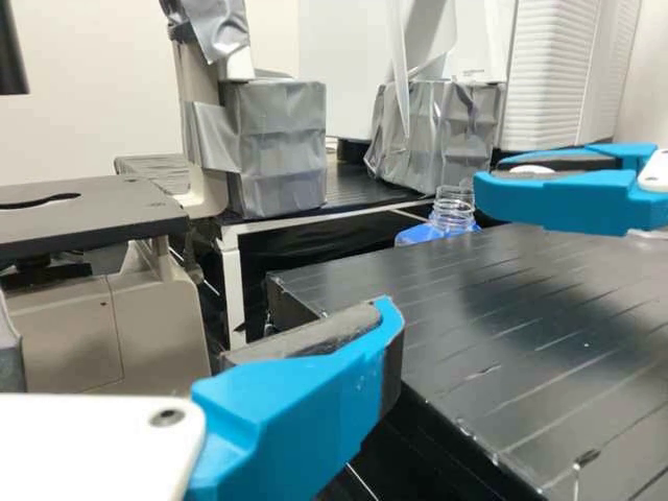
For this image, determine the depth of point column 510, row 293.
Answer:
Looks like 24.8 cm.
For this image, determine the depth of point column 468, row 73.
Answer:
Looks like 47.7 cm.
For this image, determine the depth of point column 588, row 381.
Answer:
Looks like 17.4 cm.
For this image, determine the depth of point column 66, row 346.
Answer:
Looks like 33.3 cm.
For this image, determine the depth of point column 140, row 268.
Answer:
Looks like 37.5 cm.
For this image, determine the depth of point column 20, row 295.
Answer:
Looks like 33.2 cm.
